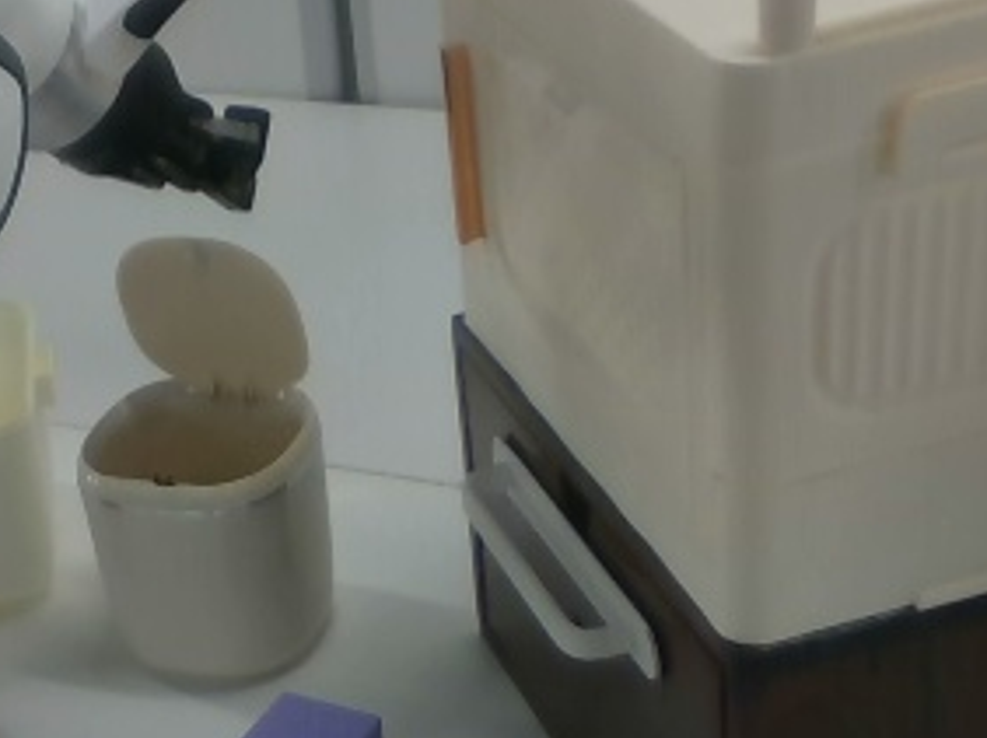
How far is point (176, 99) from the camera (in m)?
1.038
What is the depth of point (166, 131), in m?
1.038
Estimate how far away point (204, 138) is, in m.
1.057
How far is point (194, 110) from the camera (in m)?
1.056
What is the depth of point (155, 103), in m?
1.025
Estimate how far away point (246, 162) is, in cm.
107.5
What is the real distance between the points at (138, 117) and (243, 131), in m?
0.066
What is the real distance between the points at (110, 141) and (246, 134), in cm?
7.8
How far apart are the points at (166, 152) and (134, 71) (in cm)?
7.0
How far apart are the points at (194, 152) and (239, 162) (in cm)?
2.4
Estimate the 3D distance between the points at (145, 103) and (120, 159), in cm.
3.2
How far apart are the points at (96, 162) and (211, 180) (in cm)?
9.7
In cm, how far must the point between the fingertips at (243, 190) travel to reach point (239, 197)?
1.7
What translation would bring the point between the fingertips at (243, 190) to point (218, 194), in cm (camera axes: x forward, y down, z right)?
-2.5, 0.7, -1.3
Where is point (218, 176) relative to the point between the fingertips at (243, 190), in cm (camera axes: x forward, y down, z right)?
-5.0, 0.2, -1.2
